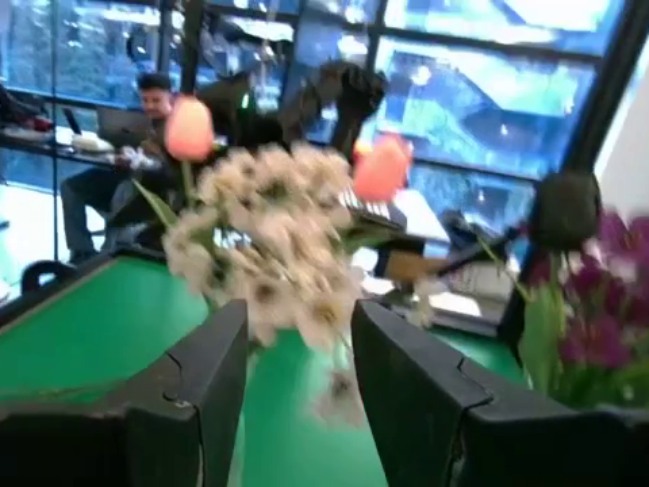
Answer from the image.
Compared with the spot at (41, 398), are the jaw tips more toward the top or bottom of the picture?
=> top
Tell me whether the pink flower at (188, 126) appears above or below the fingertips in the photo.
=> above
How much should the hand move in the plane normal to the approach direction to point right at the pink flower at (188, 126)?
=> left 0.066 meters; up 0.029 meters
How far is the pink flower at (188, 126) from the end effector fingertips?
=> approx 0.259 meters
